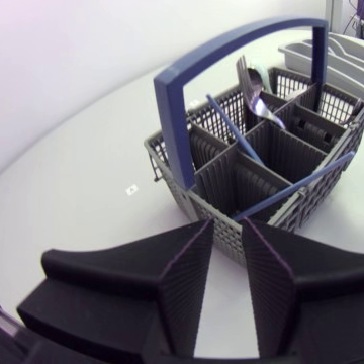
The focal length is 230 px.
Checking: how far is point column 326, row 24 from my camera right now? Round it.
16 cm

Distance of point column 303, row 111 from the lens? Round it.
22 cm

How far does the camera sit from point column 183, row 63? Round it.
12 cm

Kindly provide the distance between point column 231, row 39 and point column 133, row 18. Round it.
56 cm

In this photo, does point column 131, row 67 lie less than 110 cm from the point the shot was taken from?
yes

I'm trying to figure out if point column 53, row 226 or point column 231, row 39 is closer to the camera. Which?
point column 231, row 39

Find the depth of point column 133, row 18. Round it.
52 cm

